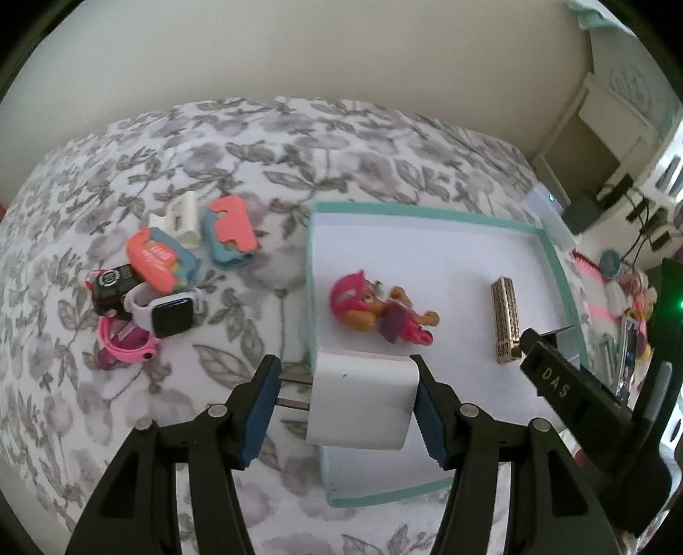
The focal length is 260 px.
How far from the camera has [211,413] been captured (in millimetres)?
73

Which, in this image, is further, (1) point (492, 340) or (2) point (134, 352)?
(1) point (492, 340)

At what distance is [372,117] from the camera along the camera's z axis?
1.132 ft

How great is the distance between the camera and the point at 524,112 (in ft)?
1.157

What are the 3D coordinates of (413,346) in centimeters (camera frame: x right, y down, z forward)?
(5.9, 4.2, 20.2)

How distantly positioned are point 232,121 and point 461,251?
367 millimetres

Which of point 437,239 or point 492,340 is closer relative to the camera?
point 492,340

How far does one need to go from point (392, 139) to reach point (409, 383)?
345 mm

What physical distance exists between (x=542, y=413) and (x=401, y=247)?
0.229m

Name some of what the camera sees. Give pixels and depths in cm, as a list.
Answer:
- white smartwatch (164, 310): 15.6 cm
- white plug charger (363, 401): 9.4 cm
- gold patterned tube (506, 325): 20.2 cm
- floral bedspread (256, 141): 29.0 cm
- white clip (182, 216): 20.0 cm
- teal-edged white tray (312, 273): 20.8 cm

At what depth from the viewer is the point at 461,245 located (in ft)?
0.825

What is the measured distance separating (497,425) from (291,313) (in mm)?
168

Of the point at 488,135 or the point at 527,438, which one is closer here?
the point at 527,438

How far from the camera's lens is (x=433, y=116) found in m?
0.406

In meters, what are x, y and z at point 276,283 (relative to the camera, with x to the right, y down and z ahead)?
(-0.053, -0.008, 0.214)

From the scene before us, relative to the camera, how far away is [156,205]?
23.4cm

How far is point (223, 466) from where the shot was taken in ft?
0.171

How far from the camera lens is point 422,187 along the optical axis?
28.6cm
